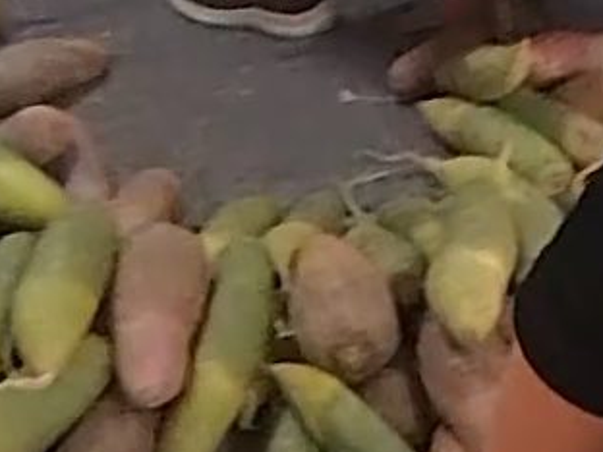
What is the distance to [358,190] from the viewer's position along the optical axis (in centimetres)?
115.4

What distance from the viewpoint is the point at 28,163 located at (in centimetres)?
98.1

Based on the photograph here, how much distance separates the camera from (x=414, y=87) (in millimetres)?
1286

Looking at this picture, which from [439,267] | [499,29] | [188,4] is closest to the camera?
[439,267]

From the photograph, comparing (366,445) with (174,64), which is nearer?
(366,445)

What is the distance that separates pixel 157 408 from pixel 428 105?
59.8 cm

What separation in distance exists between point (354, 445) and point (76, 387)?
0.213m

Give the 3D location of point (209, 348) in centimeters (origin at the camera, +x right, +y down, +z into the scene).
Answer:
(-7.1, 9.5, 82.8)

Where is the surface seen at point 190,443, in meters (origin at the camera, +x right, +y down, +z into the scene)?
(-0.083, 0.163, 0.798)

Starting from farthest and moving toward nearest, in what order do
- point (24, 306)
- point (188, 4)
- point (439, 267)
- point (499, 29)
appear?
point (188, 4) → point (499, 29) → point (439, 267) → point (24, 306)

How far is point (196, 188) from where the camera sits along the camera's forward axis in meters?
1.116

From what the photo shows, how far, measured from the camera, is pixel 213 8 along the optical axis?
4.956 feet

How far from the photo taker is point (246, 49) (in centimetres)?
142.7

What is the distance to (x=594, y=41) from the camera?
123.7 centimetres

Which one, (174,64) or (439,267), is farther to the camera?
(174,64)

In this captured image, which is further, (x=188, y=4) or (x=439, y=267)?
(x=188, y=4)

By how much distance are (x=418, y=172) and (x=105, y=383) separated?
514 mm

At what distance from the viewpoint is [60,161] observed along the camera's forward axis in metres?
1.056

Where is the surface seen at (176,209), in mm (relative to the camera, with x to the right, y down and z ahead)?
(-120, -16, 1032)

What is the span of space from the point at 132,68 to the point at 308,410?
0.702 metres

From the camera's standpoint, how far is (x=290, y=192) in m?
1.158

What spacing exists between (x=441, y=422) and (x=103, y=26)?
888 millimetres

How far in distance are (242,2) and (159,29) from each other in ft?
0.402
